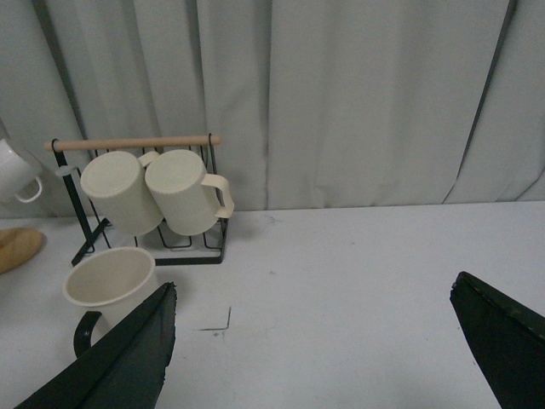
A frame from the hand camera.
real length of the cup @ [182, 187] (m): 0.117
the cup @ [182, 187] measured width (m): 0.083
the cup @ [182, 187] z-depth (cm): 41.2
